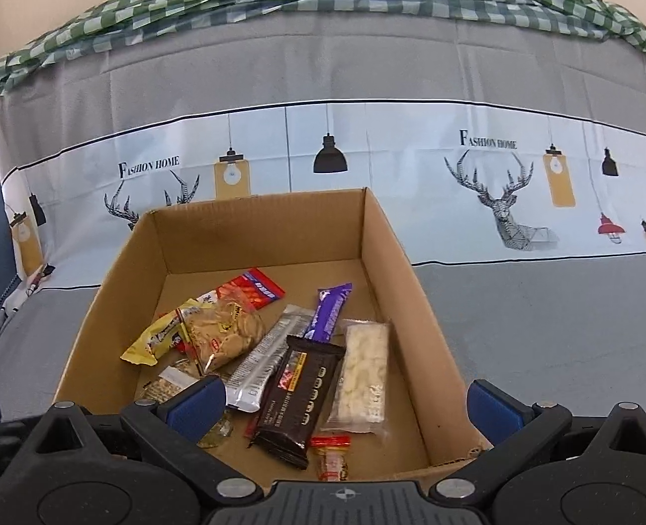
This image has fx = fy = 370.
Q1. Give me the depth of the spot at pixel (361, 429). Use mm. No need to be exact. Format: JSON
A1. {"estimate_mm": 277}

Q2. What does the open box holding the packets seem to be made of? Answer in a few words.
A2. Brown cardboard

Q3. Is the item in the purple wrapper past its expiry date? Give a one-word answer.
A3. Unknown

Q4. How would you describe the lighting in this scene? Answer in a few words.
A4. Fairly even and soft

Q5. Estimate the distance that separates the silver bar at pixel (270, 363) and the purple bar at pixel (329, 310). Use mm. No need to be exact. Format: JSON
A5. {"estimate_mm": 88}

